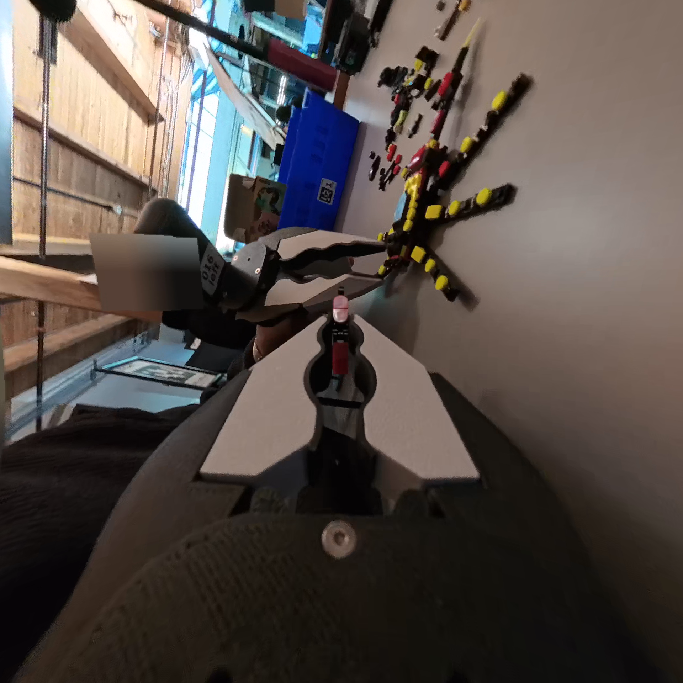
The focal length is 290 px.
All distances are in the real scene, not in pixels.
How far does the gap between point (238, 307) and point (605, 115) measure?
0.24 metres

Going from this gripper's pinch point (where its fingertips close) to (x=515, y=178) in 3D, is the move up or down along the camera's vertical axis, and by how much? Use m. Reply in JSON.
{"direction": "up", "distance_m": 0.064}

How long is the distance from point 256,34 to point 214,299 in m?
7.08

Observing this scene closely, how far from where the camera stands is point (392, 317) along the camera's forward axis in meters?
0.24

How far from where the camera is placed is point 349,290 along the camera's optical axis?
0.22 metres

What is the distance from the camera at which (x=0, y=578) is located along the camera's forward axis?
0.586 ft

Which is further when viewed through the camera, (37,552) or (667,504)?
(37,552)

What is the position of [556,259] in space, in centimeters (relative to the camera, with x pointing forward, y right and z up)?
(11.0, 8.2, 3.1)

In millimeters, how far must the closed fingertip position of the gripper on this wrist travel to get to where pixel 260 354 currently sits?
186

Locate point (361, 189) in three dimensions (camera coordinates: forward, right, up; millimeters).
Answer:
(415, 30, 221)

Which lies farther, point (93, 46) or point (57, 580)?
point (93, 46)

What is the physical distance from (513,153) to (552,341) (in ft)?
0.33

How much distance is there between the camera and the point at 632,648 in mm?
71

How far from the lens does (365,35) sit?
55.9cm

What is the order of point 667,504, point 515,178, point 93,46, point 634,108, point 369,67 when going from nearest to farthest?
1. point 667,504
2. point 634,108
3. point 515,178
4. point 369,67
5. point 93,46

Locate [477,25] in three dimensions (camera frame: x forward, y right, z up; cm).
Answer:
(19.8, 9.4, 21.9)

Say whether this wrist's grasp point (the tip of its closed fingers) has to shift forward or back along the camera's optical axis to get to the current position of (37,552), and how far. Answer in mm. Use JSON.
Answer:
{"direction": "forward", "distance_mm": 42}

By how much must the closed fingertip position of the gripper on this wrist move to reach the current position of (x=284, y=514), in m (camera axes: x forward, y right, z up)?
(-0.096, -0.011, -0.048)

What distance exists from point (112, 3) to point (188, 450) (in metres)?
6.51

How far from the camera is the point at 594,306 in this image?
94 millimetres

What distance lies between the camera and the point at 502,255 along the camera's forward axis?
13.6 centimetres

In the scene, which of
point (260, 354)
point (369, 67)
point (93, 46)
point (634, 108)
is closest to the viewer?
point (634, 108)

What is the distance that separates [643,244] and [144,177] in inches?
261.72

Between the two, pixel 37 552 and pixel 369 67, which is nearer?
pixel 37 552

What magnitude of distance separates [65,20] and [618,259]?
227.5 centimetres

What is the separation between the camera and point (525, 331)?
0.381 ft

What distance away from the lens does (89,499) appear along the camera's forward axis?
0.23 m
